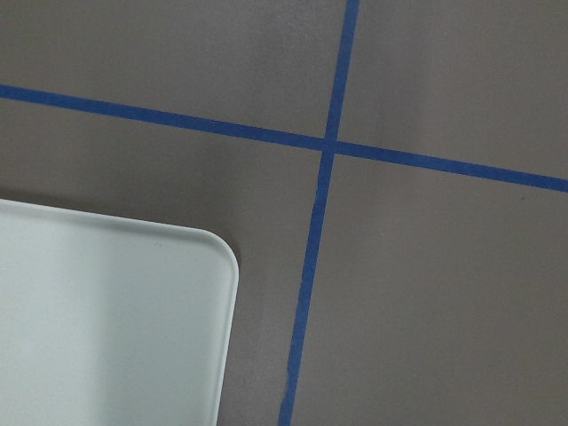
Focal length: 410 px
the spot at column 131, row 340 depth from viewpoint = 0.32 meters.
point-to-point distance the spot at column 235, row 394–the spot at column 376, row 322 = 0.13 meters.
the spot at column 85, row 55 range from camera = 0.32 meters.
the spot at column 50, row 366 / the spot at column 85, row 55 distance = 0.24 meters.
measured depth of the spot at column 381, row 208 = 0.33 meters.
distance between the spot at column 131, row 340 and the spot at column 258, row 70 = 0.23 meters.
